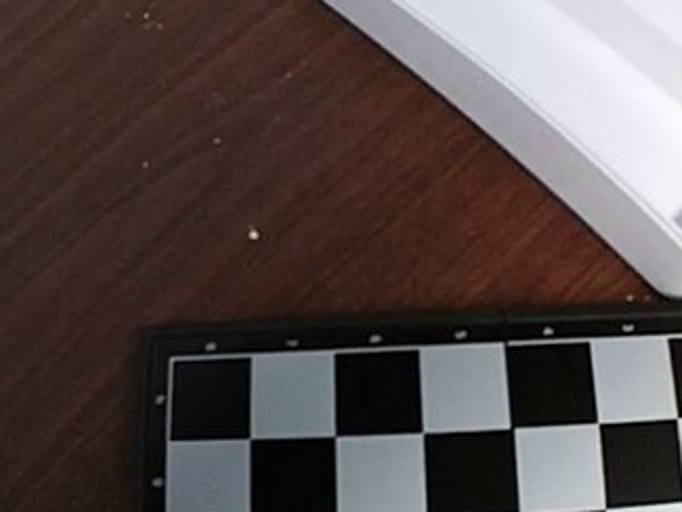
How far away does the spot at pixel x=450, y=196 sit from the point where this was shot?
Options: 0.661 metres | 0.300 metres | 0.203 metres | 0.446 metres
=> 0.300 metres
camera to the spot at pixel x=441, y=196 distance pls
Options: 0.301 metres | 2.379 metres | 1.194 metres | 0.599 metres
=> 0.301 metres
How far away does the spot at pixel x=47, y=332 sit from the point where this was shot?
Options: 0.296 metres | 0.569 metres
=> 0.296 metres
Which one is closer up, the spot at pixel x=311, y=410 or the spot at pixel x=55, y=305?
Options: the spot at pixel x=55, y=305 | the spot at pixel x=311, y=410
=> the spot at pixel x=311, y=410
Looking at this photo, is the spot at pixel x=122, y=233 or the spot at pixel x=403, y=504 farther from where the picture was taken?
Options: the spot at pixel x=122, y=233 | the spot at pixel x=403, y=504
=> the spot at pixel x=122, y=233
